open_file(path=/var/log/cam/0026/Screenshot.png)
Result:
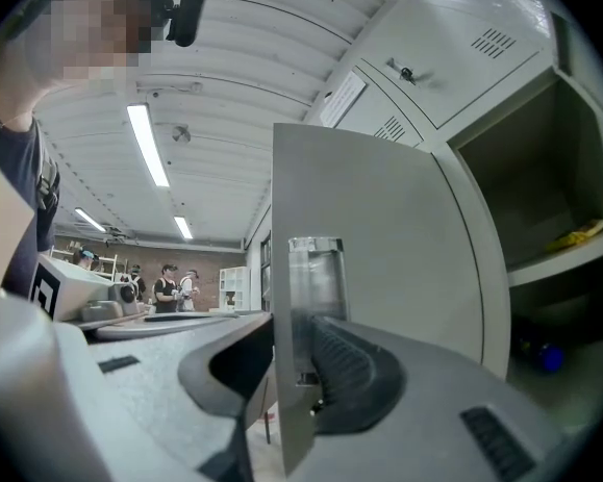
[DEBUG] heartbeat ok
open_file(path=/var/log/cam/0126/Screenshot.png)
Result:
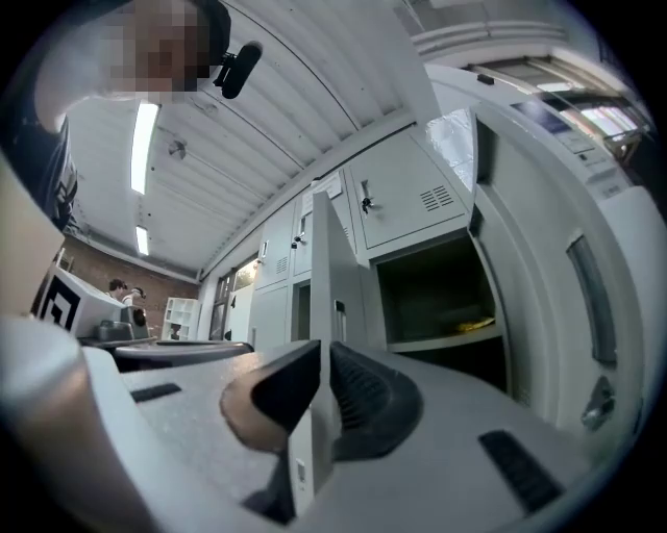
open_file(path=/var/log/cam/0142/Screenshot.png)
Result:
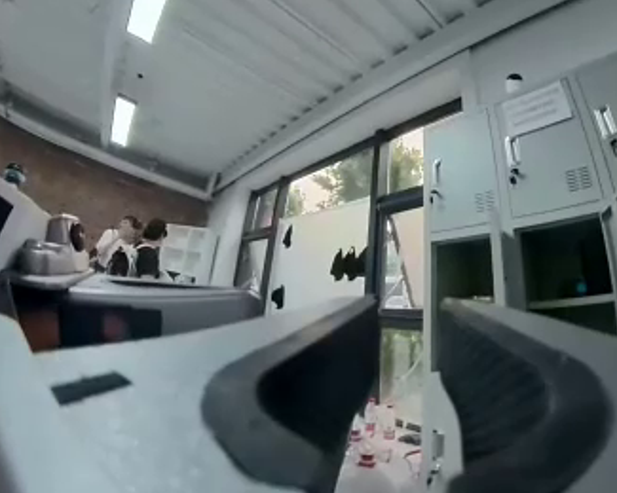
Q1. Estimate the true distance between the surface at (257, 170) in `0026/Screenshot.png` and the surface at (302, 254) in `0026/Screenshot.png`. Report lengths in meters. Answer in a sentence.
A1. The 3D distance between the surface at (257, 170) in `0026/Screenshot.png` and the surface at (302, 254) in `0026/Screenshot.png` comes to 2.405 m.

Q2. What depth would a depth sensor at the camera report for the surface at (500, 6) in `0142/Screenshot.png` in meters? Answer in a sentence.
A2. The surface at (500, 6) in `0142/Screenshot.png` sits 1.023 m from the camera.

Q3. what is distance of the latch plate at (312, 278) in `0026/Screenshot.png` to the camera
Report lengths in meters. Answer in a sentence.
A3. The latch plate at (312, 278) in `0026/Screenshot.png` lies at roughly 0.116 m from the camera.

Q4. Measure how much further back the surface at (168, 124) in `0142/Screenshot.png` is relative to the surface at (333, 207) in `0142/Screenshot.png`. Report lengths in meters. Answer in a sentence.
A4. Along the viewing axis, the surface at (168, 124) in `0142/Screenshot.png` lies beyond the surface at (333, 207) in `0142/Screenshot.png` by 0.639 m.

